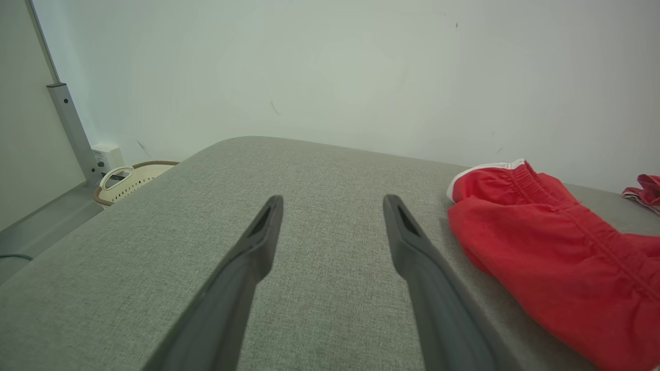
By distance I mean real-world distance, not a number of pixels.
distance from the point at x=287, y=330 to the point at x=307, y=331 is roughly 0.014 metres
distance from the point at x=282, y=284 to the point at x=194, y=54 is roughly 0.635 metres
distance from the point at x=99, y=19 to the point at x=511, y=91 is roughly 1.011 metres
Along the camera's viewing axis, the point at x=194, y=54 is 0.613 metres out.
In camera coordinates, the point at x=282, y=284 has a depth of 0.205 metres.
